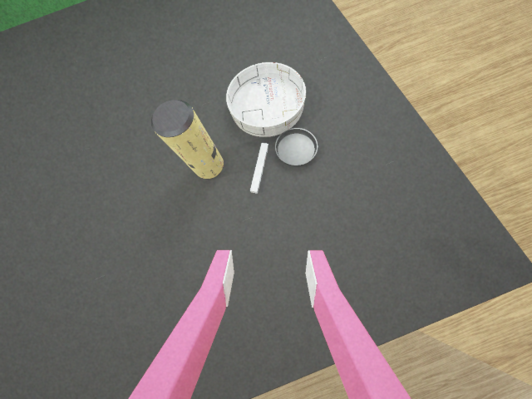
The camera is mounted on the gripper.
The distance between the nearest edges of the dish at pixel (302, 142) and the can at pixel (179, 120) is 9.3 centimeters.
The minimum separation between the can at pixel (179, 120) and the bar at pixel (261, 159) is 5.8 centimeters.
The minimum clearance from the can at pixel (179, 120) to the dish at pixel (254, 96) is 6.2 centimeters.
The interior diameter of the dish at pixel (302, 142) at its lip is 6.8 centimeters.
